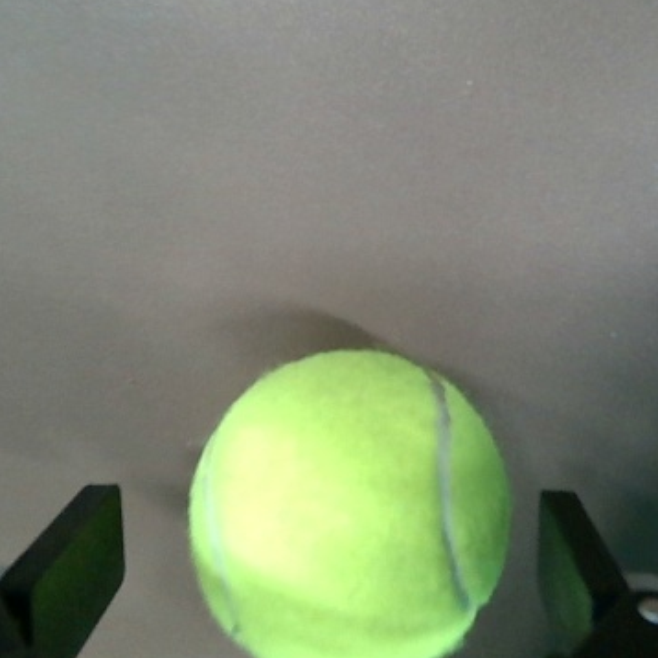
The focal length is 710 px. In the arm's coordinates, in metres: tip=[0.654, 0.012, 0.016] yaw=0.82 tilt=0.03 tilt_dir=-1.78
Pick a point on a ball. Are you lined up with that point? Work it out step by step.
Ball: pixel (350, 513)
Where the gripper would land: (336, 504)
Offset right in the picture ~ 0.006 m
Offset up in the picture ~ 0.016 m
Picture right, in the arm's axes = (cos(yaw), sin(yaw)) = (cos(0.82), sin(0.82)) = (0.682, 0.731)
Picture up, in the arm's axes = (-sin(yaw), cos(yaw)) = (-0.731, 0.682)
Move = offset right * picture right + offset up * picture up = 0.006 * (0.682, 0.731) + 0.016 * (-0.731, 0.682) = (-0.008, 0.015) m
New position = tip + move = (0.654, 0.012) + (-0.008, 0.015) = (0.646, 0.027) m
Length of the move = sqrt((-0.008)**2 + 0.015**2) = 0.017 m
Lined up (within 0.02 m)? 0.017 < 0.02, so yes
